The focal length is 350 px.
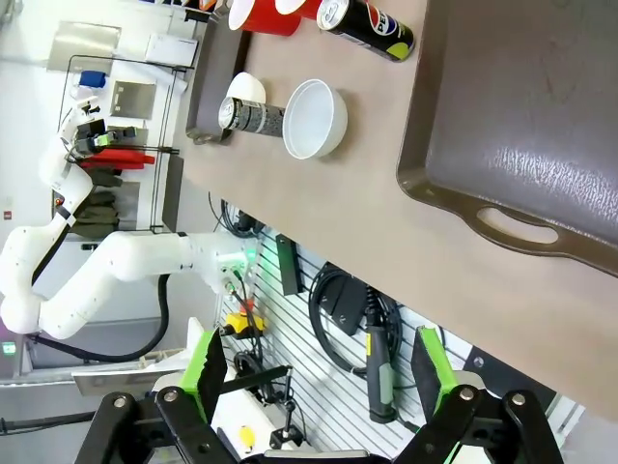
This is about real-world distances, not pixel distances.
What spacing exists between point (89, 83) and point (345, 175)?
3.30m

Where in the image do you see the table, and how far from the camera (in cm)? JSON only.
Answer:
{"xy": [338, 214], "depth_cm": 48.8}

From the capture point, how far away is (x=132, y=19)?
8.585ft

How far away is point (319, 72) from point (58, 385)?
4.66 meters

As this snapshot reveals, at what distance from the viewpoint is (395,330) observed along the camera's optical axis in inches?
22.59

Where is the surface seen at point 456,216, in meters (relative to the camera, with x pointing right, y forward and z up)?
(0.154, 0.346, 0.025)

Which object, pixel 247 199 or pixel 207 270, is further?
pixel 207 270

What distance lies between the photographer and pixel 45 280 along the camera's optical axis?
334.6cm

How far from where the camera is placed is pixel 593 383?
0.22 m

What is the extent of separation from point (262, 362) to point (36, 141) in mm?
3327

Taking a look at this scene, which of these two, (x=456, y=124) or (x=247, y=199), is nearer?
(x=456, y=124)

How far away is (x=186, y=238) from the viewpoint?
90.3cm

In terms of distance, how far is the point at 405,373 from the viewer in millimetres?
567

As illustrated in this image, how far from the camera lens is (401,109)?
1.296 ft

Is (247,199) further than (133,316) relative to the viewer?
No

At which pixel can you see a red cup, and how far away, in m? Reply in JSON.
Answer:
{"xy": [263, 14], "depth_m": 0.495}

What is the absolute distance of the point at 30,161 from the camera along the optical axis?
263.2cm

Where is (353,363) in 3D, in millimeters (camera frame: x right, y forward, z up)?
(89, 668, -249)

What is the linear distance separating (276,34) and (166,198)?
146.57 inches
